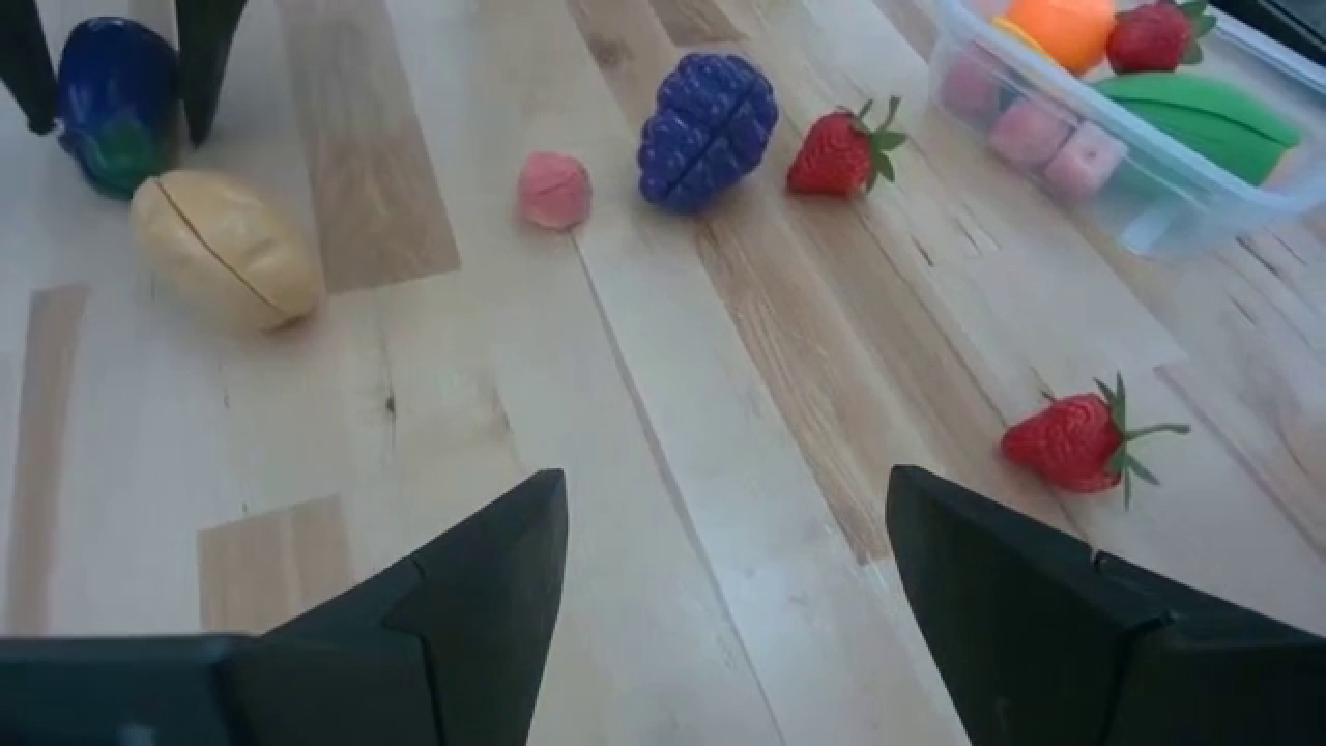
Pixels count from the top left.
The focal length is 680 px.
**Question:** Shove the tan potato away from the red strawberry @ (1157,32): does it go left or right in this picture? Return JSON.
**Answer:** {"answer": "left"}

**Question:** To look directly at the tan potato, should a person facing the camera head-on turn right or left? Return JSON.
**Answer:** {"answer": "right"}

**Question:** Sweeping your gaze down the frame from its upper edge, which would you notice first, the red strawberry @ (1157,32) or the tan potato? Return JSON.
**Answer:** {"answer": "the red strawberry"}

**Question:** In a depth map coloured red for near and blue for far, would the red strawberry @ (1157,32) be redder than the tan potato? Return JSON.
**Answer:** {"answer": "no"}

